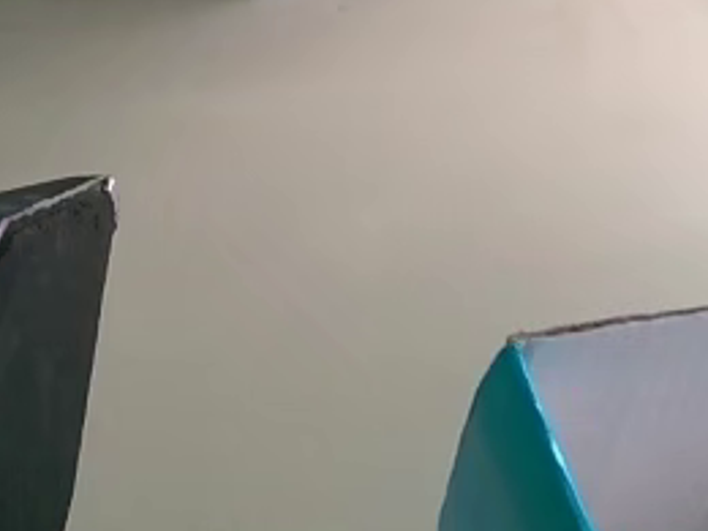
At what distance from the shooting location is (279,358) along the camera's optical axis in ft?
0.86

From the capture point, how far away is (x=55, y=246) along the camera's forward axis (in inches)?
3.33

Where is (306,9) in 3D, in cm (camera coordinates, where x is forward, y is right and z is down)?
(35.9, -1.6, -8.8)

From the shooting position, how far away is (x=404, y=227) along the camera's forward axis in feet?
0.98

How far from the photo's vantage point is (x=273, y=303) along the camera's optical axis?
10.82 inches

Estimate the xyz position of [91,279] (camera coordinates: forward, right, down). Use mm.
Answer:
(97, -23, 1)

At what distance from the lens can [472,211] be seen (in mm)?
305

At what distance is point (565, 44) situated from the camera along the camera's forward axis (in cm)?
36.3

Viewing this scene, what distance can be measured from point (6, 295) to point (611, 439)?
15.2 centimetres

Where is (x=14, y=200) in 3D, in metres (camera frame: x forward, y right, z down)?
(0.086, -0.027, -0.005)

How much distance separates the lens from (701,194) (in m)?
0.32

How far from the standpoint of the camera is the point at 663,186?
0.32 m

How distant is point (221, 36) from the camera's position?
0.34 metres

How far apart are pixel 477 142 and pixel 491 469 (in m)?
0.16
